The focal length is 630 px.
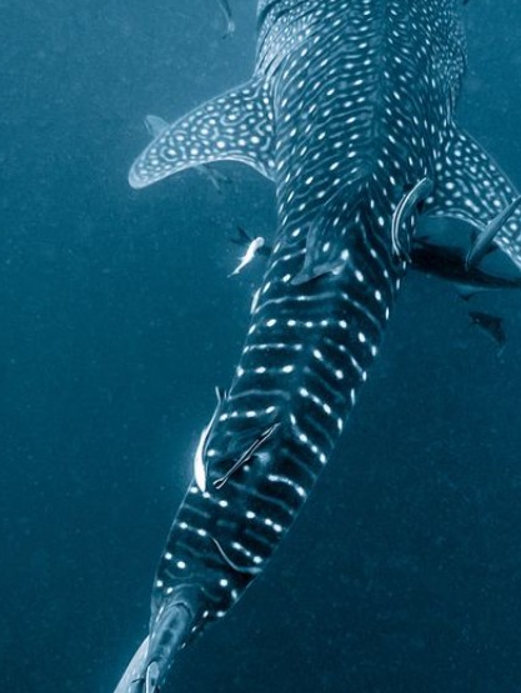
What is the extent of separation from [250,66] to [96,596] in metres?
5.82

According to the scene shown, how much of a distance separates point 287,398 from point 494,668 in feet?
13.5

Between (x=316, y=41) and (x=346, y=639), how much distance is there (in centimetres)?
477

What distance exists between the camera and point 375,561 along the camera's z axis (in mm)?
5392

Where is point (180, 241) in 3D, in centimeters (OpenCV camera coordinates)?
(-78, -104, 641)

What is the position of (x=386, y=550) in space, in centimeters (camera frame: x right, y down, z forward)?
(113, 182, 542)

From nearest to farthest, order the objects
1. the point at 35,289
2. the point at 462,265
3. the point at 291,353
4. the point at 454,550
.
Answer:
1. the point at 291,353
2. the point at 462,265
3. the point at 454,550
4. the point at 35,289

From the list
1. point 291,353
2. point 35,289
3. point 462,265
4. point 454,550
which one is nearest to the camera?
point 291,353

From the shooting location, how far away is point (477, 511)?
18.3 feet

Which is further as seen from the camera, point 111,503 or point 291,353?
point 111,503

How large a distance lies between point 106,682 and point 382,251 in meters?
4.21

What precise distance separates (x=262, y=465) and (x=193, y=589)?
1.91 ft

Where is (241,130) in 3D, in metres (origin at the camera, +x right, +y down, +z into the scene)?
(-0.14, -1.77, 5.30)

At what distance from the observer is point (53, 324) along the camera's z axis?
6365 mm

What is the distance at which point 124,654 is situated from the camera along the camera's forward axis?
17.0ft

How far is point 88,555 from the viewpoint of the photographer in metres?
5.54

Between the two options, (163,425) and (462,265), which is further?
(163,425)

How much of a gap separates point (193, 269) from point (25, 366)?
1862 millimetres

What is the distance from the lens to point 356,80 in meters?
4.03

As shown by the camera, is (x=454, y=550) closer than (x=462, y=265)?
No

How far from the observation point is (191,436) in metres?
5.66

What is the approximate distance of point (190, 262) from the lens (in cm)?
633

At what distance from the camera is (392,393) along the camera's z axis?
583 cm
